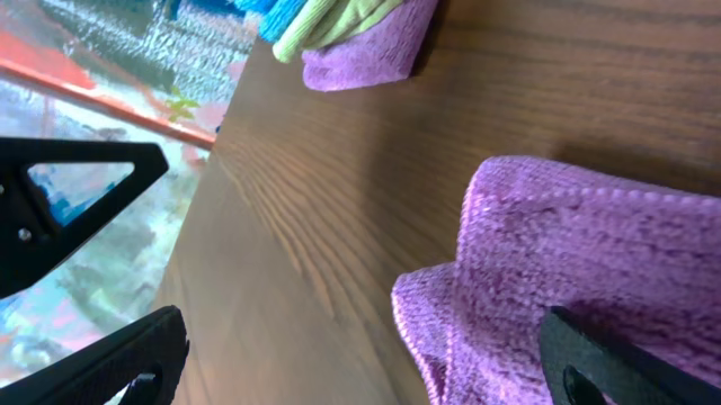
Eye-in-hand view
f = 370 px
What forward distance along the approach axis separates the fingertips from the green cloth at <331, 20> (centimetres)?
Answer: Roughly 24.4 centimetres.
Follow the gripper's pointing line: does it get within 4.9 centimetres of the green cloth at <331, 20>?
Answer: No.
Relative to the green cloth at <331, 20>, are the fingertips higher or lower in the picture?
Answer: Lower.
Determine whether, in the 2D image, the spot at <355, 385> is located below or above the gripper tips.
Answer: Below.
